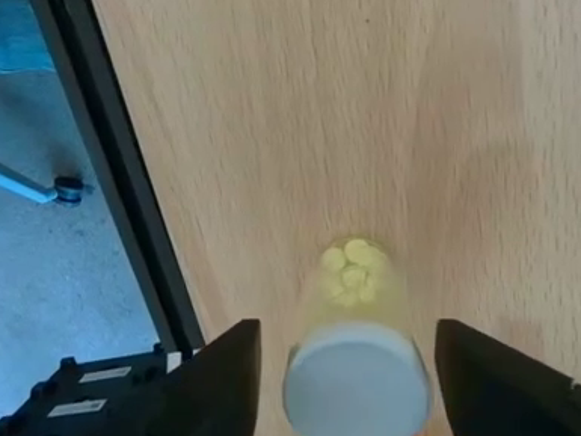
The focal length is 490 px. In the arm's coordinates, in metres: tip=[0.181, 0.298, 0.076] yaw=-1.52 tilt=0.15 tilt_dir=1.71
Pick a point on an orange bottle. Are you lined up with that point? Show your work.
Orange bottle: pixel (356, 389)
Spot straight below the gripper: (357, 336)
Error right in the picture ≈ 0.001 m
Error up in the picture ≈ 0.005 m (measured parallel to the ground, though from here the point appears below the landing spot)
Picture right, in the arm's axes = (cos(yaw), sin(yaw)) = (cos(-1.52), sin(-1.52)) = (0.051, -0.999)
Picture up, in the arm's axes = (-sin(yaw), cos(yaw)) = (0.999, 0.051)
Move = error right × picture right + error up × picture up = 0.001 × (0.051, -0.999) + 0.005 × (0.999, 0.051) = (0.005, -0.001) m
New position = tip + move = (0.181, 0.298) + (0.005, -0.001) = (0.186, 0.297) m
Length of the move = √(0.005² + (-0.001)²) = 0.005 m
Lined up (within 0.02 m)? 0.005 < 0.02, so yes
